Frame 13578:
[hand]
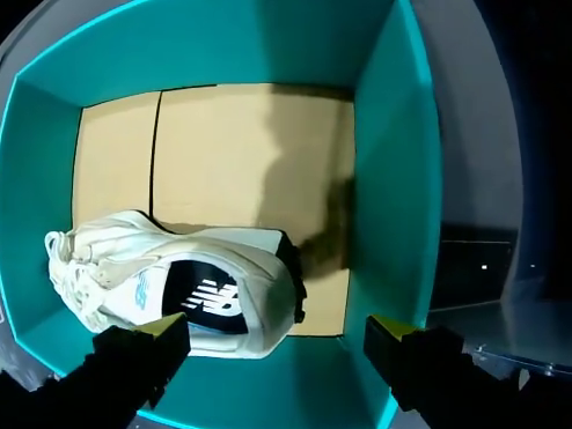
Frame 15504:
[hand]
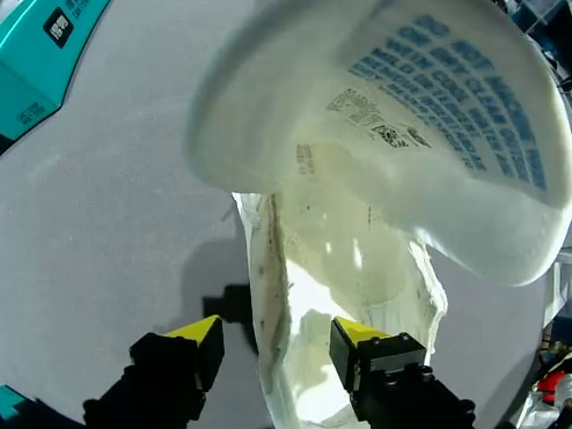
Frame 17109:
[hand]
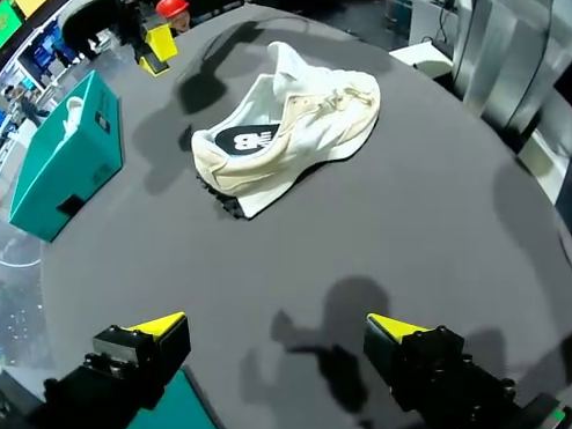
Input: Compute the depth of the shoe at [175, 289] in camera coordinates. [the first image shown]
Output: It's 7.4 inches away.
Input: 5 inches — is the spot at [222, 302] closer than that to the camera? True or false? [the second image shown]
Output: False.
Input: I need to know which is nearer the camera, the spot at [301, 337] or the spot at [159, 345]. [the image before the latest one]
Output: Closer: the spot at [159, 345]
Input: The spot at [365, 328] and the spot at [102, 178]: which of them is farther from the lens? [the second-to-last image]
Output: I think the spot at [102, 178].
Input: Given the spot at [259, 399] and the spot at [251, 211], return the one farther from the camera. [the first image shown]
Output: The spot at [251, 211] is more distant.
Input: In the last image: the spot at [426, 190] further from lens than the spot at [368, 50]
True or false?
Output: False.
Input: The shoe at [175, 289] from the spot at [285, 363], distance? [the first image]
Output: Straight line: 4.7 inches.
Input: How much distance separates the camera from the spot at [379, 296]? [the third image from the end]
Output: Its depth is about 6.2 inches.
